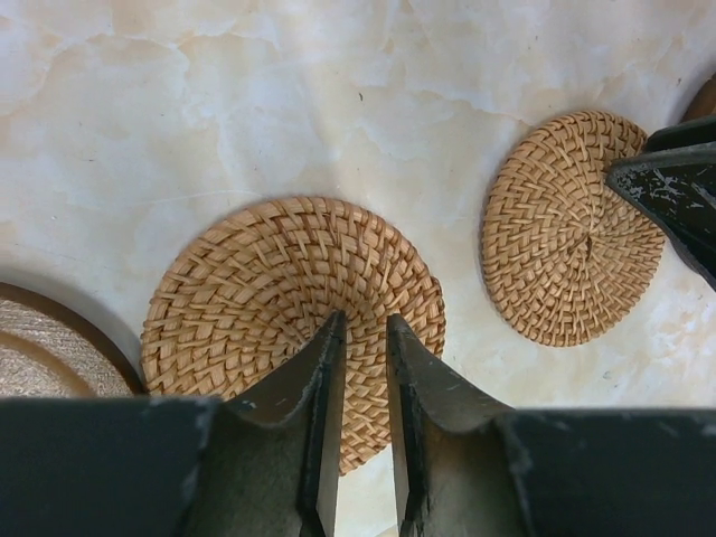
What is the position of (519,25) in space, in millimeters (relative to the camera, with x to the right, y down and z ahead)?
(57, -90, 159)

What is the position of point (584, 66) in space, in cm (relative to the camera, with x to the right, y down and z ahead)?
(8.8, -8.1, 17.2)

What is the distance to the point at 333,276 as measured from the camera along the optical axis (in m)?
0.151

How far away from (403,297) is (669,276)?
147 millimetres

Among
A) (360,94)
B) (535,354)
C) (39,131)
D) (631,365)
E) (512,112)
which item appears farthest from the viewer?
(631,365)

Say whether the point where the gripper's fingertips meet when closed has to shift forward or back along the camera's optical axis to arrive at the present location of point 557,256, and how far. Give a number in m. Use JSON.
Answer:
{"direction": "forward", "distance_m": 0.031}

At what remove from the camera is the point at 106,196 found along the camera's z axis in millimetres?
127

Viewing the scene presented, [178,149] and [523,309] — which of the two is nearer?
[178,149]

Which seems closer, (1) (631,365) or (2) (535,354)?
(2) (535,354)

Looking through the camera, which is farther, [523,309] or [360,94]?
[523,309]

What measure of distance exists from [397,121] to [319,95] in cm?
2.9

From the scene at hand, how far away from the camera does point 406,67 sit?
149 millimetres

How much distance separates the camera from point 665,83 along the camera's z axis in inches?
7.37

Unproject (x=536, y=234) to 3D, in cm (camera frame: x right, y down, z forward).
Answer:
(6.9, -1.4, 17.5)

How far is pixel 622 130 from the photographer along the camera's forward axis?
7.03 inches

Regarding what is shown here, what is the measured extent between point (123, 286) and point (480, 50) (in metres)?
0.145

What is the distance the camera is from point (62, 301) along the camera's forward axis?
5.08 inches

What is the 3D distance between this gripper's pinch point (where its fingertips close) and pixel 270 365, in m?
0.036

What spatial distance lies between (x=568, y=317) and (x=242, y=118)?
15.5 cm

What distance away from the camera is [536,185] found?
0.170 metres

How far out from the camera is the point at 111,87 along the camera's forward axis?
12.2cm

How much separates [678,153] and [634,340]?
0.108 m

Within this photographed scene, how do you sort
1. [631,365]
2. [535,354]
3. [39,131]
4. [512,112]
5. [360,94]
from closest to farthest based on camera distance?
[39,131]
[360,94]
[512,112]
[535,354]
[631,365]

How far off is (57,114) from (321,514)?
123 mm

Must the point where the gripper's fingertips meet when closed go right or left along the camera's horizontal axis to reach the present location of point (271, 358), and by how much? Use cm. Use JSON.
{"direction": "left", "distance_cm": 3.2}

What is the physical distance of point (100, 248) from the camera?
0.425ft

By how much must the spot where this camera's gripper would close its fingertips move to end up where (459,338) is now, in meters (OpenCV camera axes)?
(0.038, 0.009, 0.030)
